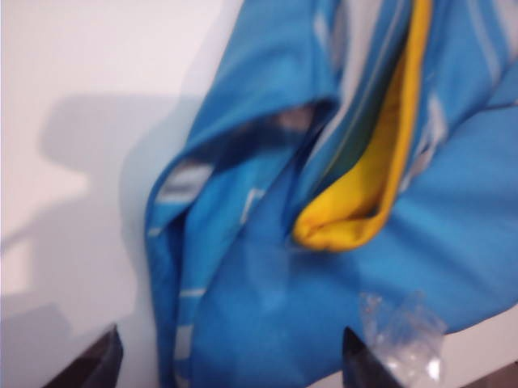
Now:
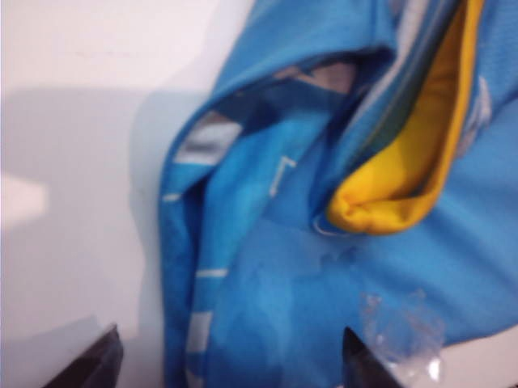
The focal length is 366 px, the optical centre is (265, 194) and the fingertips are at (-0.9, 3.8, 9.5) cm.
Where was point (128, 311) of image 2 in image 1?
[125, 322]
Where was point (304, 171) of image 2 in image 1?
[280, 195]
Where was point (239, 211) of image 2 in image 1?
[213, 239]
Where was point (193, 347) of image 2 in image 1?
[179, 355]
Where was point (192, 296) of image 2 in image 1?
[177, 312]
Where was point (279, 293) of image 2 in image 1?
[256, 304]
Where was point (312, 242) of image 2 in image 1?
[286, 257]
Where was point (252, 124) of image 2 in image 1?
[223, 164]
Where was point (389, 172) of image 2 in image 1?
[348, 195]
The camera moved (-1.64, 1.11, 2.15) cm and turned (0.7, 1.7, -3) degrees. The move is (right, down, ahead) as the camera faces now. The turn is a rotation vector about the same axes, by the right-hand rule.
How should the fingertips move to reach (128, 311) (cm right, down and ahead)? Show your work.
Match in image 1: (125, 322)
Lens distortion: small
Corrected for the turn = (125, 322) rotated by (-0.7, -1.7, 3) degrees = (105, 321)
Shift in x = 105 − 128 = -23 px
Pixels from centre = 105 − 265 = -160 px
Depth = (focal length × move right − pixels from centre × move ahead) ÷ shift = (366 × (-1.64) − (-160) × 2.15) ÷ (-23) = (-600.24 − (-344)) ÷ (-23) = -256.24 ÷ (-23) = 11.1 cm
Right of the camera = (x − centre x) × depth ÷ focal length = (128 − 265) × 11.1 ÷ 366 = -4.2 cm
Down from the camera = (y − centre y) × depth ÷ focal length = (311 − 194) × 11.1 ÷ 366 = 3.5 cm
Offset = (right, down, depth) − fingertips = (-4.2, 3.5, 11.1) − (-0.9, 3.8, 9.5) = (-3.3, -0.3, 1.6) cm
Between the fingers? no
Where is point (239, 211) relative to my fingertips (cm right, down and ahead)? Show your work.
Match in image 1: (213, 239)
Lens distortion: small
Corrected for the turn = (213, 239) rotated by (-0.7, -1.7, 3) degrees = (199, 241)
Shift in x = 199 − 239 = -40 px
Pixels from centre = 199 − 265 = -66 px
Depth = (focal length × move right − pixels from centre × move ahead) ÷ shift = (366 × (-1.64) − (-66) × 2.15) ÷ (-40) = (-600.24 − (-141.9)) ÷ (-40) = -458.34 ÷ (-40) = 11.5 cm
Right of the camera = (x − centre x) × depth ÷ focal length = (239 − 265) × 11.5 ÷ 366 = -0.8 cm
Down from the camera = (y − centre y) × depth ÷ focal length = (211 − 194) × 11.5 ÷ 366 = 0.5 cm
Offset = (right, down, depth) − fingertips = (-0.8, 0.5, 11.5) − (-0.9, 3.8, 9.5) = (0.1, -3.3, 2.0) cm
Between the fingers? no
